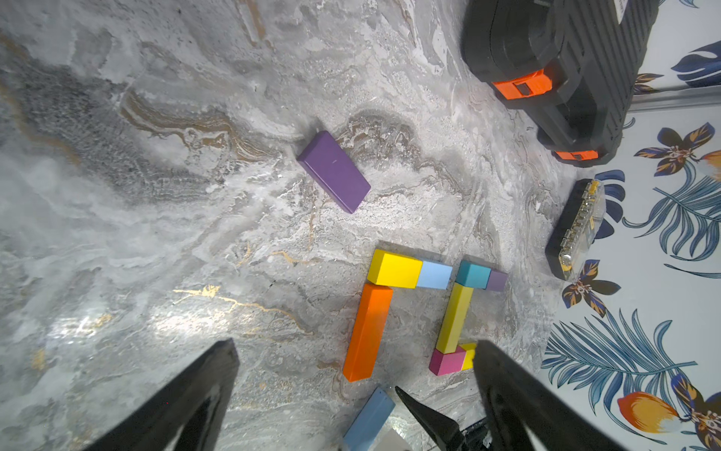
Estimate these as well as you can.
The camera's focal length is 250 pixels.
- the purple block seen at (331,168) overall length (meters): 0.061
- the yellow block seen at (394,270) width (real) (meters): 0.031
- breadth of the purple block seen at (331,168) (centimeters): 3.1
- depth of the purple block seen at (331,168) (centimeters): 19.2
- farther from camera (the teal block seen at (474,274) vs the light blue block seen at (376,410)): teal block
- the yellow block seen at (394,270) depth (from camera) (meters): 0.250
